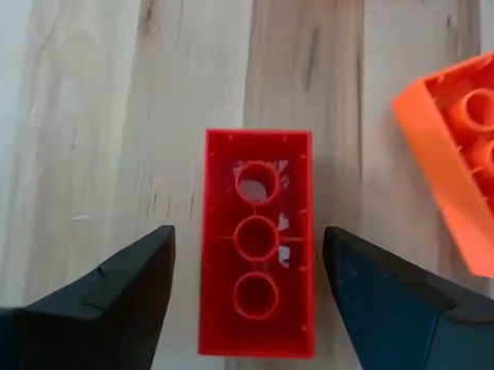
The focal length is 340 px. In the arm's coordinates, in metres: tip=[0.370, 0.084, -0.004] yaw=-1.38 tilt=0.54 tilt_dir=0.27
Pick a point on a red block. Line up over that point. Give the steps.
Red block: at (256, 292)
Going straight down, the gripper lands at: (256, 243)
Error right in the image ≈ -0.001 m
Error up in the image ≈ -0.014 m
Image right, in the arm's axes = (cos(yaw), sin(yaw)) = (cos(-1.38), sin(-1.38)) = (0.190, -0.982)
Image up, in the arm's axes = (-sin(yaw), cos(yaw)) = (0.982, 0.190)
Move = error right * image right + error up * image up = -0.001 * (0.190, -0.982) + (-0.014) * (0.982, 0.190) = (-0.014, -0.002) m
New position = tip + move = (0.370, 0.084) + (-0.014, -0.002) = (0.356, 0.082) m
Distance to move = sqrt((-0.014)^2 + (-0.002)^2) = 0.014 m
Lined up before moving (within 0.02 m)? 0.014 < 0.02, so yes
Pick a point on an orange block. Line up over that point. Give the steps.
Orange block: at (475, 120)
Going straight down, the gripper lands at: (256, 243)
Error right in the image ≈ 0.070 m
Error up in the image ≈ 0.039 m
Image right, in the arm's axes = (cos(yaw), sin(yaw)) = (cos(-1.38), sin(-1.38)) = (0.190, -0.982)
Image up, in the arm's axes = (-sin(yaw), cos(yaw)) = (0.982, 0.190)
Move = error right * image right + error up * image up = 0.070 * (0.190, -0.982) + 0.039 * (0.982, 0.190) = (0.052, -0.061) m
New position = tip + move = (0.370, 0.084) + (0.052, -0.061) = (0.422, 0.023) m
Distance to move = sqrt(0.052^2 + (-0.061)^2) = 0.080 m
Lined up before moving (within 0.02 m)? 0.080 >= 0.02, so no
